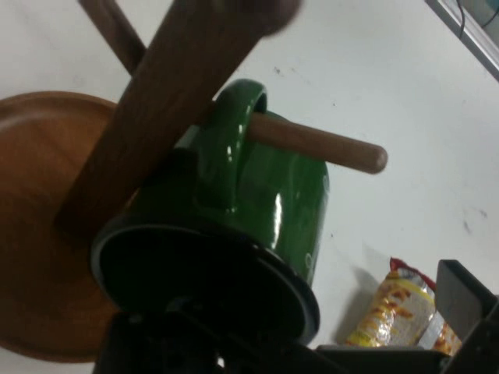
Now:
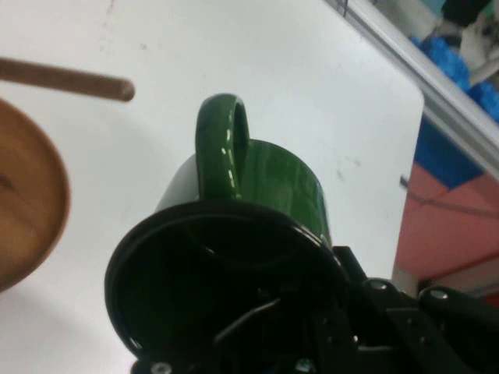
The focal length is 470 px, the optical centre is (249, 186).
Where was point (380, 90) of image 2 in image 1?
out of view
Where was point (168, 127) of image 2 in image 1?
hidden
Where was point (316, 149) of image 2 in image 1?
[443, 194]
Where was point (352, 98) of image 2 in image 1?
[477, 139]
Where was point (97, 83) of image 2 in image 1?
[350, 149]
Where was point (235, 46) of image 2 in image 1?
[364, 74]
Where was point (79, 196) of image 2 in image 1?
hidden
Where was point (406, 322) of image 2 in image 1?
on the gripper
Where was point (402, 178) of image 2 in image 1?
out of view
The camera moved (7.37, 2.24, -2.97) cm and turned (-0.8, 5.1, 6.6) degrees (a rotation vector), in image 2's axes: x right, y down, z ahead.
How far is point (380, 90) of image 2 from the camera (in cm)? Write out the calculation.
Same point in image 1: out of view, so can't triangulate
Depth ≈ 63.7 cm
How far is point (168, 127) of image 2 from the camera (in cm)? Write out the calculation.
Same point in image 1: hidden, so can't triangulate
Depth ≈ 41.1 cm
